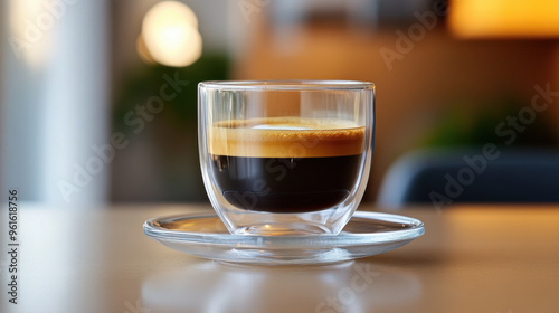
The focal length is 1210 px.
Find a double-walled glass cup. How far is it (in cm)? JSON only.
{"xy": [285, 152], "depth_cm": 52.3}
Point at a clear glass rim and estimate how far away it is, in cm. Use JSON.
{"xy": [285, 84], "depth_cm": 54.9}
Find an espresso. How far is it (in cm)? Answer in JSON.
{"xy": [285, 162], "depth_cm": 52.5}
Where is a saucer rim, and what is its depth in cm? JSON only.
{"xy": [291, 240], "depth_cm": 48.0}
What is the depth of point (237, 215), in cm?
54.4
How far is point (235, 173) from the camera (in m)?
0.54
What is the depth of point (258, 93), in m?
0.53
